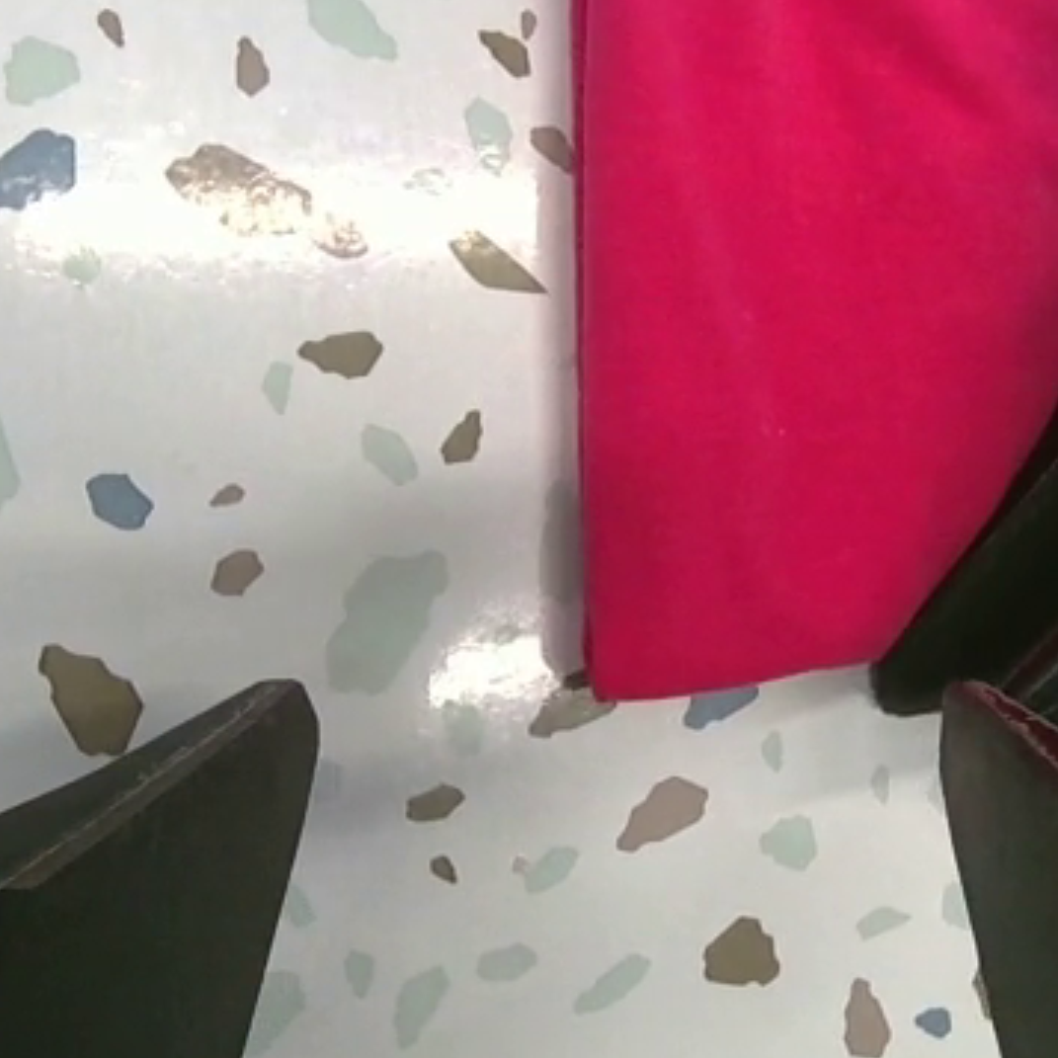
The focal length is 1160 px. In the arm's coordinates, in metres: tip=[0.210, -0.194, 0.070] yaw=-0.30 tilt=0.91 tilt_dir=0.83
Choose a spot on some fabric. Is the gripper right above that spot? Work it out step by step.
Fabric: pixel (875, 81)
Where the gripper would land: (460, 641)
Gap right in the image ~ 0.082 m
Gap up in the image ~ 0.109 m
Image right, in the arm's axes = (cos(yaw), sin(yaw)) = (cos(-0.30), sin(-0.30)) = (0.955, -0.296)
Image up, in the arm's axes = (-sin(yaw), cos(yaw)) = (0.296, 0.955)
Move = gap right * image right + gap up * image up = 0.082 * (0.955, -0.296) + 0.109 * (0.296, 0.955) = (0.111, 0.080) m
New position = tip + move = (0.210, -0.194) + (0.111, 0.080) = (0.321, -0.114) m
Distance to move = sqrt(0.111**2 + 0.080**2) = 0.137 m
Lined up (within 0.02 m)? 0.137 >= 0.02, so no
